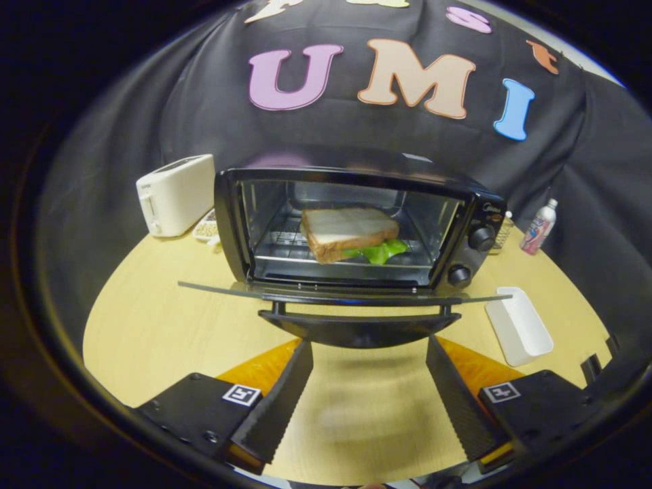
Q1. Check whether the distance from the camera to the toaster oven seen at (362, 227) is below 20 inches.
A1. yes

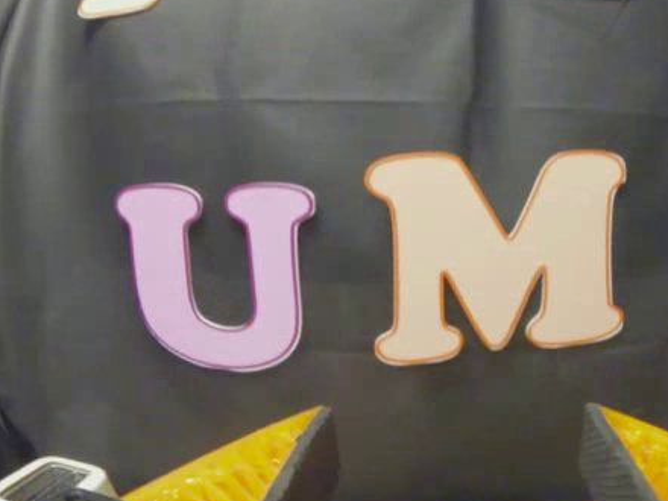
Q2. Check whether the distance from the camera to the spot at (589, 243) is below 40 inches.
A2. yes

